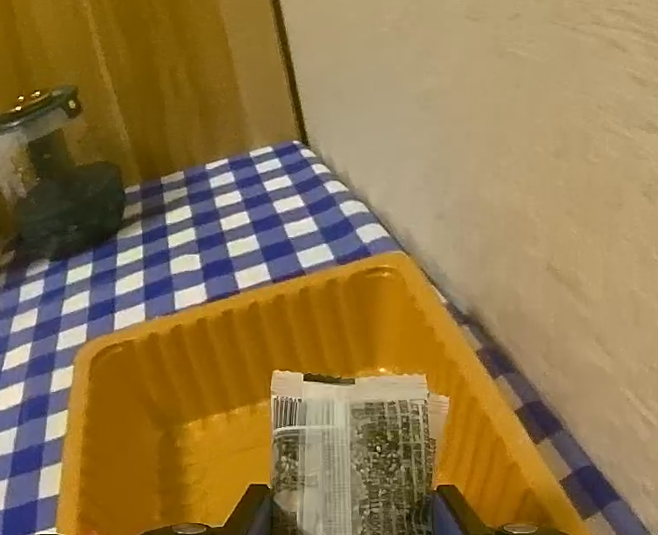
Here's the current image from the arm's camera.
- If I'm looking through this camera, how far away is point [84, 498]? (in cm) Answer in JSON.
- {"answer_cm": 28.5}
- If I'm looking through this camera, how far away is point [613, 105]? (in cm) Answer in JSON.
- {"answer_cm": 22.9}
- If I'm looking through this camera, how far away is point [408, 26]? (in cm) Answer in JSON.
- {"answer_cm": 39.4}
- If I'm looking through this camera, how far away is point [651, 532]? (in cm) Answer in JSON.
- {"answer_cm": 27.1}
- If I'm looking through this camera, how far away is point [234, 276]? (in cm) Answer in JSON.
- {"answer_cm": 55.5}
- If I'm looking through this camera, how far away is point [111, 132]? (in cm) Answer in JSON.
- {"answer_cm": 73.3}
